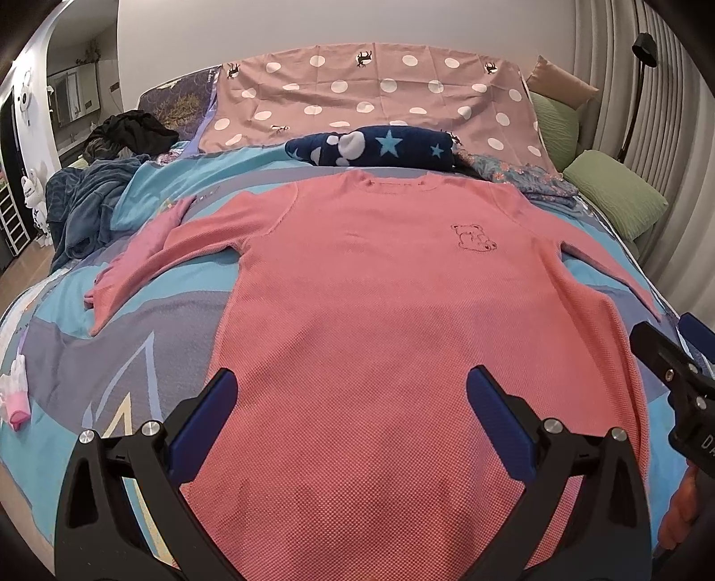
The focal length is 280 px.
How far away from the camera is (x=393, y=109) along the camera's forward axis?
0.86m

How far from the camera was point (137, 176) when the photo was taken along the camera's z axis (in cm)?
58.7

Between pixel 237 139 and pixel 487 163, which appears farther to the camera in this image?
pixel 237 139

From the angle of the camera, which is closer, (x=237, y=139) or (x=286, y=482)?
(x=286, y=482)

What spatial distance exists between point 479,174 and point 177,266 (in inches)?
20.27

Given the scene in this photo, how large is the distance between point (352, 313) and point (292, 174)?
0.35m

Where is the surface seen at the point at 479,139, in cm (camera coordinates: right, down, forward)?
(46.3, -56.1, 83.6)

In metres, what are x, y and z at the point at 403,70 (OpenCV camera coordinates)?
(0.204, -0.916, 0.863)

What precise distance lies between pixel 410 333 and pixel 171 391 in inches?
7.20

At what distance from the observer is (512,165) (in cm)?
41.6

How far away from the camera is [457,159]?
0.50 m

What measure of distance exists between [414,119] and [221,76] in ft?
2.93

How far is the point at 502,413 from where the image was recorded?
0.251 ft

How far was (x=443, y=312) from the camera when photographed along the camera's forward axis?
21.1cm

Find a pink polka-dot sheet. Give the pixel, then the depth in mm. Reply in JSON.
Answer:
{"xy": [376, 94], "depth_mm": 885}

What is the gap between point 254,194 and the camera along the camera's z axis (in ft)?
1.17

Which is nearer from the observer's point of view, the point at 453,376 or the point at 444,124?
the point at 453,376

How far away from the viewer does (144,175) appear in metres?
0.60
